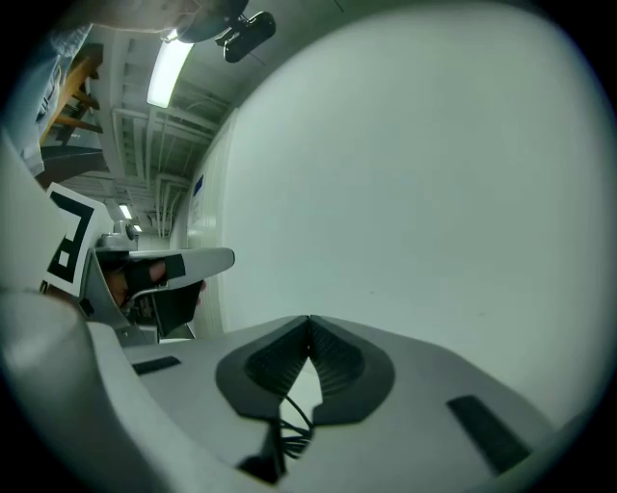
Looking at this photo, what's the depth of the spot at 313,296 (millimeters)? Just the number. 282
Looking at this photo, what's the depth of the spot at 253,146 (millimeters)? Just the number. 454
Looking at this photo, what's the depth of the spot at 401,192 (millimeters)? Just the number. 194
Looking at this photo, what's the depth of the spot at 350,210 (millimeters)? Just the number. 243
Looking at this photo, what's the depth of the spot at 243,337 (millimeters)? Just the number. 67
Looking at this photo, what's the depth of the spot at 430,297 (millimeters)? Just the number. 166
